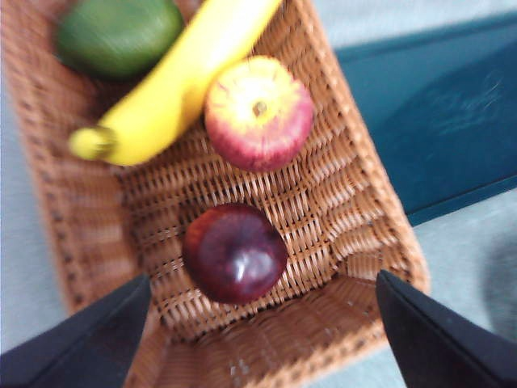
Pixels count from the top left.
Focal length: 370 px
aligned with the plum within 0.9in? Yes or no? No
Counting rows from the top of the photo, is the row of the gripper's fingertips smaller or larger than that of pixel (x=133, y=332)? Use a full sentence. The row number is smaller for the gripper's fingertips.
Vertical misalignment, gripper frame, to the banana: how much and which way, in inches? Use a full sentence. Aligning the fingers with the banana, as seen in the wrist camera, takes a vertical move of 2.1in up.
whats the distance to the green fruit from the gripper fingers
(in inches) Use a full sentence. Measured at the fingertips, my distance to the green fruit is 7.6in.
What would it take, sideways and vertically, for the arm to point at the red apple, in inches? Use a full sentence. In its own frame, the gripper should go toward the red apple by 0.2in left and 1.6in up.
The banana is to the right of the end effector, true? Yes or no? No
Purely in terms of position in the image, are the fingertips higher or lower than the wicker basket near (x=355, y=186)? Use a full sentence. The fingertips are lower in the image.
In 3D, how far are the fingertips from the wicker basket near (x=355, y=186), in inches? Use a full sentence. The wicker basket sits 5.5in from the gripper's fingertips.
